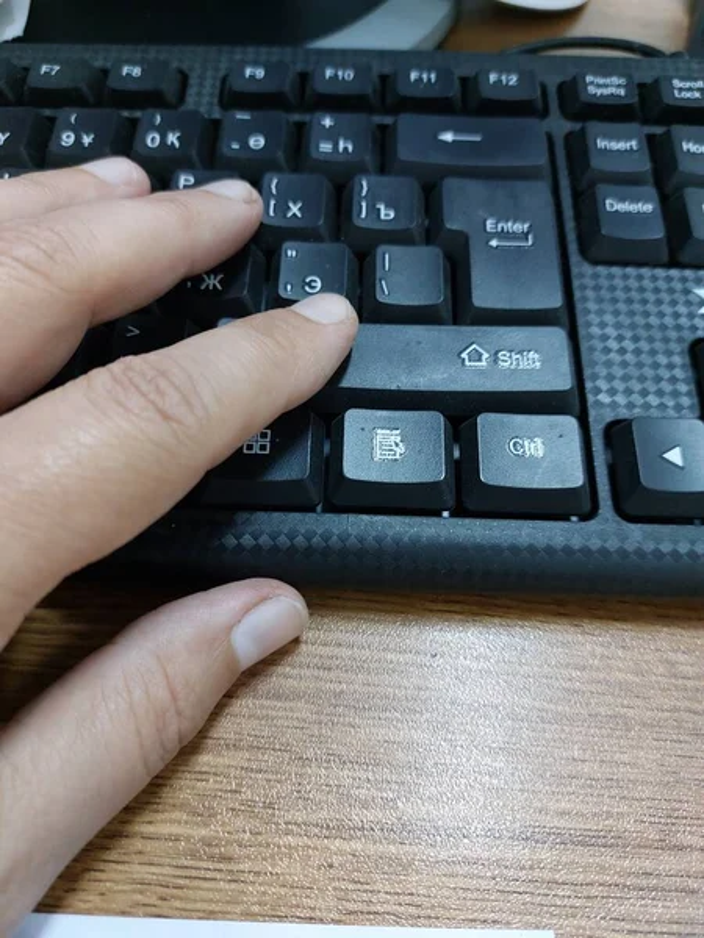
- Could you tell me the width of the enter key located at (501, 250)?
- 22 mm
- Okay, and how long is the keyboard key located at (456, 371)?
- 47 mm
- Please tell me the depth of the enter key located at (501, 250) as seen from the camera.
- 255 mm
